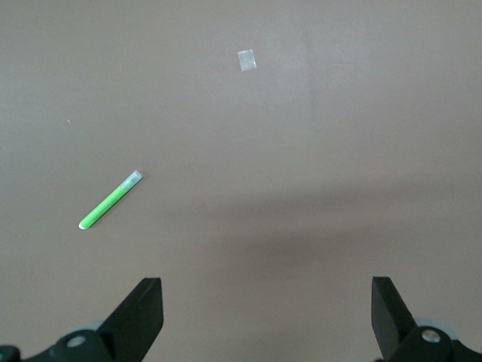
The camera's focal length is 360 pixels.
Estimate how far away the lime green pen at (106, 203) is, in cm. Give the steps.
Actual span ≈ 13.1 cm
Edges: (81, 228), (139, 173)
Span in the image = √((139 − 81)² + (228 − 173)²) = 80 px
Distance from the camera = focal length × actual span / span in the image = 360 × 13.1 / 80 = 59.0 cm
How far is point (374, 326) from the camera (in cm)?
14.3
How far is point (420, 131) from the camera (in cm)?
55.1
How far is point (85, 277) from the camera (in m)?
0.59
